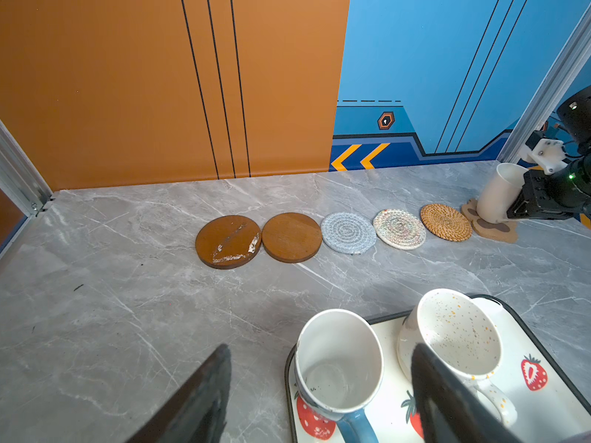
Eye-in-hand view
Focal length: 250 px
Prompt: What forward distance along the approach axis separates the fingertips from the light blue handled mug located at (340, 354)? Tell me briefly.
Response: The light blue handled mug located at (340, 354): 13.3 cm.

Prompt: Give the along-axis distance from the fingertip plane to the brown paw-print coaster located at (229, 242). Tell me briefly.
Response: The brown paw-print coaster located at (229, 242): 30.3 cm.

Prompt: Does reaching the light blue handled mug located at (340, 354) mean moving the hand left or right? Tell me briefly.
Response: The light blue handled mug located at (340, 354)? right.

Prompt: what sideways move puts the gripper in line with the brown paw-print coaster located at (229, 242)? Tell me briefly.
Response: Maybe 15.5 cm to the left.

